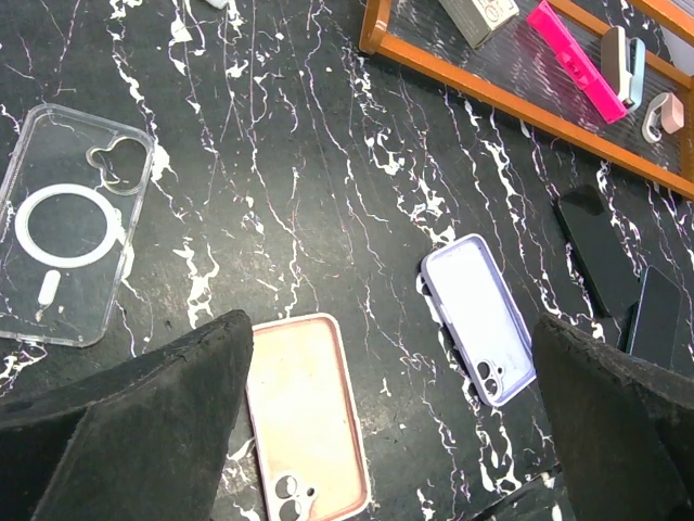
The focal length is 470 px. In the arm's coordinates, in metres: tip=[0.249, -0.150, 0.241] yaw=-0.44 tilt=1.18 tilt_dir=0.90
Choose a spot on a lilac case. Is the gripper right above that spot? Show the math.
Lilac case: at (472, 297)
Going straight down, the gripper lands at: (248, 354)
Error right in the image ≈ 0.197 m
Error up in the image ≈ 0.055 m
Image right, in the arm's axes = (cos(yaw), sin(yaw)) = (cos(-0.44), sin(-0.44)) = (0.905, -0.426)
Image up, in the arm's axes = (-sin(yaw), cos(yaw)) = (0.426, 0.905)
Move = error right * image right + error up * image up = 0.197 * (0.905, -0.426) + 0.055 * (0.426, 0.905) = (0.202, -0.034) m
Goal = tip + move = (0.249, -0.150) + (0.202, -0.034) = (0.451, -0.184) m
Length of the move = sqrt(0.202^2 + (-0.034)^2) = 0.205 m
Lined up (within 0.02 m)? 0.205 >= 0.02, so no
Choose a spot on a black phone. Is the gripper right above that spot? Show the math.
Black phone: at (583, 216)
Going straight down, the gripper lands at: (248, 354)
Error right in the image ≈ 0.357 m
Error up in the image ≈ 0.162 m
Image right, in the arm's axes = (cos(yaw), sin(yaw)) = (cos(-0.44), sin(-0.44)) = (0.905, -0.426)
Image up, in the arm's axes = (-sin(yaw), cos(yaw)) = (0.426, 0.905)
Move = error right * image right + error up * image up = 0.357 * (0.905, -0.426) + 0.162 * (0.426, 0.905) = (0.392, -0.005) m
Goal = tip + move = (0.249, -0.150) + (0.392, -0.005) = (0.641, -0.155) m
Length of the move = sqrt(0.392^2 + (-0.005)^2) = 0.392 m
Lined up (within 0.02 m)? 0.392 >= 0.02, so no
